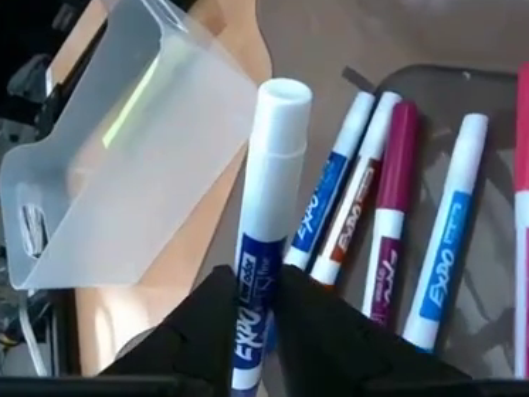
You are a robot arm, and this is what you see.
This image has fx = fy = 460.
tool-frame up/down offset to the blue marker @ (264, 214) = up by 0.9 inches
